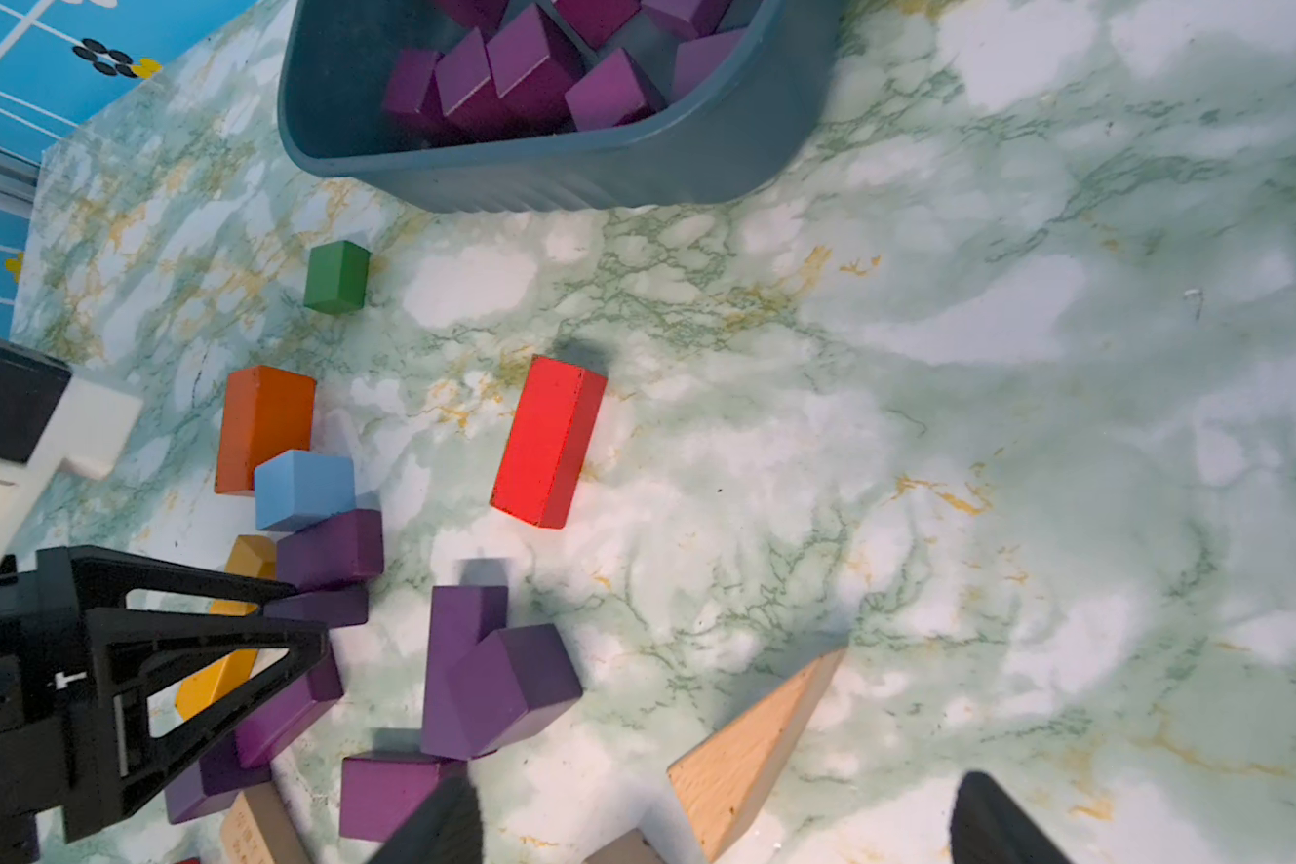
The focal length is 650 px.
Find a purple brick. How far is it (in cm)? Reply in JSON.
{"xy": [534, 58], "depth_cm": 26.7}
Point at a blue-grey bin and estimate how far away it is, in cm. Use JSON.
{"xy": [716, 143], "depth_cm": 20.4}
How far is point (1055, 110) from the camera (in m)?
0.20
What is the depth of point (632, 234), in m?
0.27
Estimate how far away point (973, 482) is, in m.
0.20
